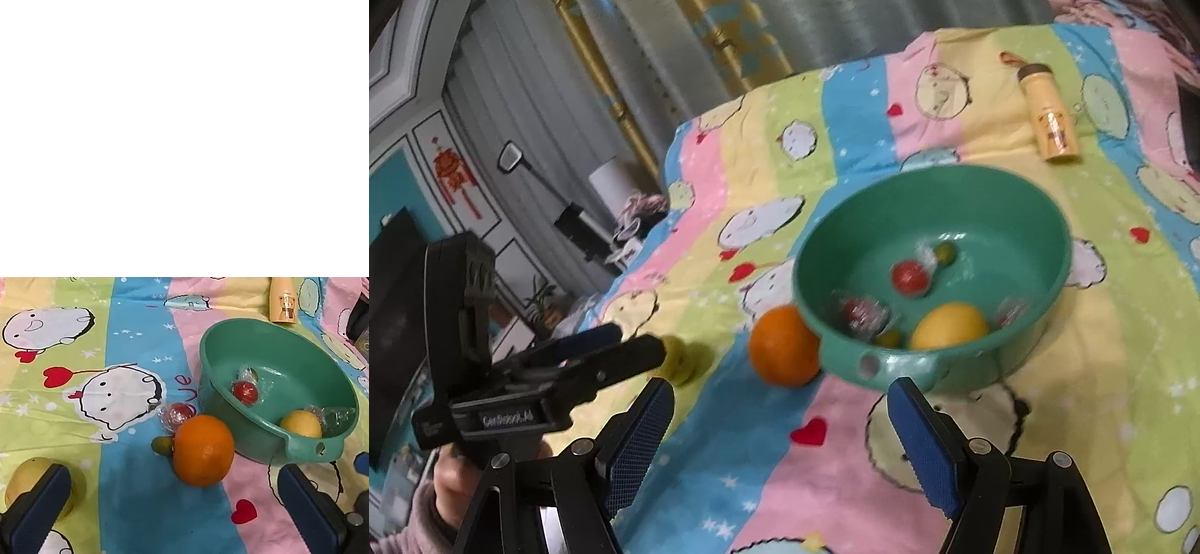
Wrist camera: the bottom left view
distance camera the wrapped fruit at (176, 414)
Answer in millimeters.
252 millimeters.
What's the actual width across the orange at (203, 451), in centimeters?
5.3 centimeters.
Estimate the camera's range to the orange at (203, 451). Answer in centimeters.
19.6 centimeters.
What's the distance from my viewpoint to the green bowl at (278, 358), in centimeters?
35.1 centimeters.
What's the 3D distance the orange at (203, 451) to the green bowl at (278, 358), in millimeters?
226 millimeters.
